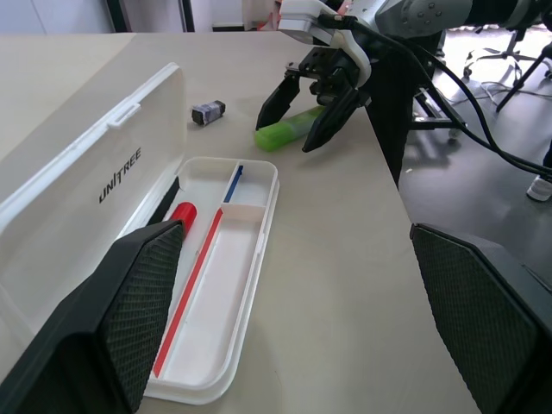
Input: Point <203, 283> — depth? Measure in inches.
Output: Roughly 8.3 in.
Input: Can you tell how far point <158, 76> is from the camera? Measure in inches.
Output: Close to 8.2 in.
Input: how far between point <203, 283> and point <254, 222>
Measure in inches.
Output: I get 2.3 in.
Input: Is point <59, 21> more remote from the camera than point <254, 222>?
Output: Yes.
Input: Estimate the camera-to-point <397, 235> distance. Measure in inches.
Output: 9.5 in.
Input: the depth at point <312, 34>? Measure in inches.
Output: Point <312, 34> sits about 11.5 in away.
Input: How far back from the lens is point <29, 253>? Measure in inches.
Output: It's 5.4 in away.
